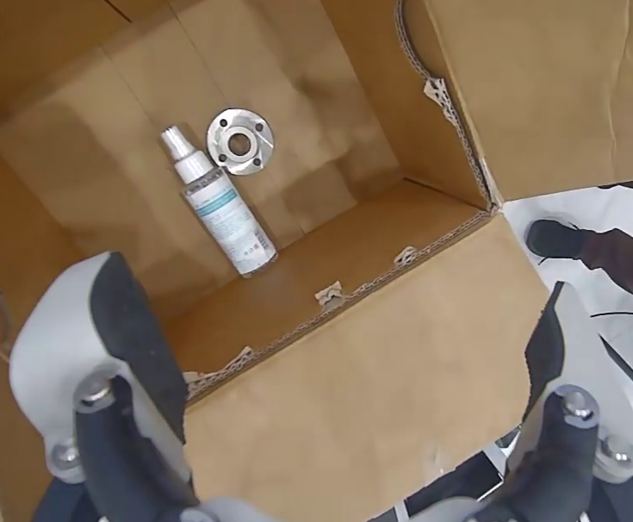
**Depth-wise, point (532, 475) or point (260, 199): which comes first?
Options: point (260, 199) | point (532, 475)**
point (532, 475)

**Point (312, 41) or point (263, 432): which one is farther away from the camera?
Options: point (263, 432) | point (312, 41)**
point (312, 41)

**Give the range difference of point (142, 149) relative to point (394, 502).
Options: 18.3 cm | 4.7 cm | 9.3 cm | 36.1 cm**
9.3 cm

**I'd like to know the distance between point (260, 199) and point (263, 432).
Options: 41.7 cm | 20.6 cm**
20.6 cm

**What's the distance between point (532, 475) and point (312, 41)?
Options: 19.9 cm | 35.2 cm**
35.2 cm

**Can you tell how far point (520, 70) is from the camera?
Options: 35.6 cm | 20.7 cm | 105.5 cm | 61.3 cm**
20.7 cm

